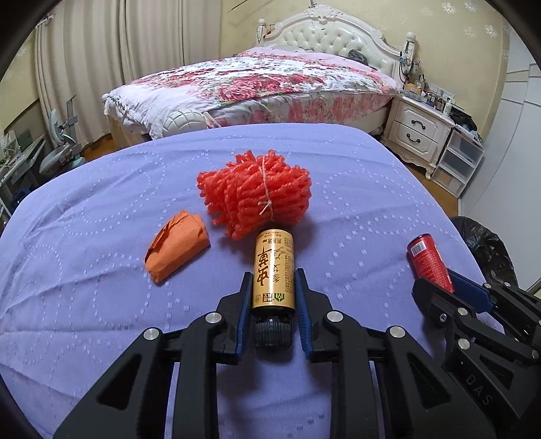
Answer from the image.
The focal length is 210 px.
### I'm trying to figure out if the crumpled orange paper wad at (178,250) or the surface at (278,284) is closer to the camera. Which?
the surface at (278,284)

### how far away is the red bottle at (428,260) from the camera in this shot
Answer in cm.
11.5 centimeters

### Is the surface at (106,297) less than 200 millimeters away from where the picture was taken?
yes

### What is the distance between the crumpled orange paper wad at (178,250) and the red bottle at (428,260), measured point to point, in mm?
174 millimeters

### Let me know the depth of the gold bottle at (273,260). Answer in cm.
11.2 centimeters

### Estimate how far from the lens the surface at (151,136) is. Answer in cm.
36.2 centimeters

